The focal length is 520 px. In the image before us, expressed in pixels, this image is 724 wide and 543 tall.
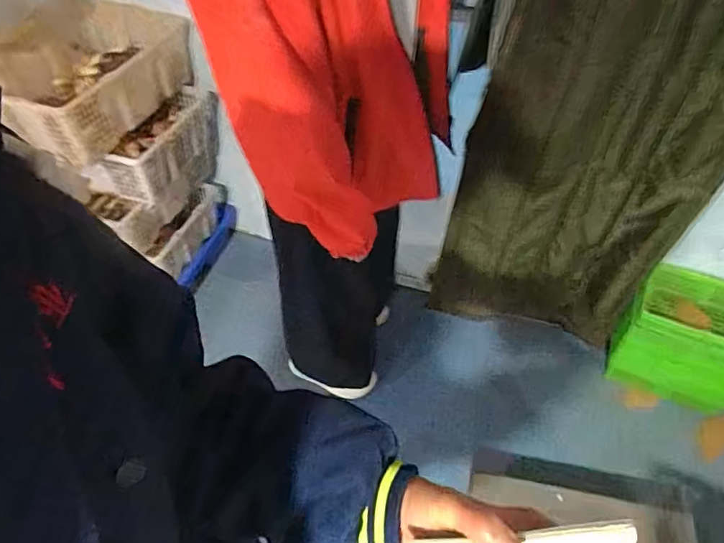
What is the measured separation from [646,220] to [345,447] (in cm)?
118.7

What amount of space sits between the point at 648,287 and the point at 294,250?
3.694ft

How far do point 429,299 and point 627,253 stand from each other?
0.648 metres

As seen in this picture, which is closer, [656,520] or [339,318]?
[656,520]

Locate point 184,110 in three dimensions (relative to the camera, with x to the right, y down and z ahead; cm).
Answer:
(-47.7, -43.6, 144.4)

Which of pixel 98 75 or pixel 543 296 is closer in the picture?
pixel 98 75

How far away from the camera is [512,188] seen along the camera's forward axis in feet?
4.502

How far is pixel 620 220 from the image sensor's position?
1.303m

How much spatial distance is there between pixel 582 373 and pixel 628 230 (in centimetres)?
49.8

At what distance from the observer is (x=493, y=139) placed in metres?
1.332

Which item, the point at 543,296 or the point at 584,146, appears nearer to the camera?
the point at 584,146

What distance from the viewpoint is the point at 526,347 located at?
1.682 metres

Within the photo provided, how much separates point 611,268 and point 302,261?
100.8cm

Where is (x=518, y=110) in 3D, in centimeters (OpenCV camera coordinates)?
(37.1, -38.0, 123.1)

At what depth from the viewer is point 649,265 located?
4.463ft

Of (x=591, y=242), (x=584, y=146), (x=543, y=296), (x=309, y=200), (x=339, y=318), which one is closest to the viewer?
(x=309, y=200)

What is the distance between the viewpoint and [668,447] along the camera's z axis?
4.678 feet

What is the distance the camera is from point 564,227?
1.373m

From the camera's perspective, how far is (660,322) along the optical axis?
1.314 meters

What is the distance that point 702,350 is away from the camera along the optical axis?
4.173 feet

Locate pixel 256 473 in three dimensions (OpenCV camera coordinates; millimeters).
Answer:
(-75, 143, 370)

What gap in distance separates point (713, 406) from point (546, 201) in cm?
75.2

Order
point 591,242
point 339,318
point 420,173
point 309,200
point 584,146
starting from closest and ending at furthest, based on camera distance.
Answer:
point 309,200, point 420,173, point 584,146, point 591,242, point 339,318
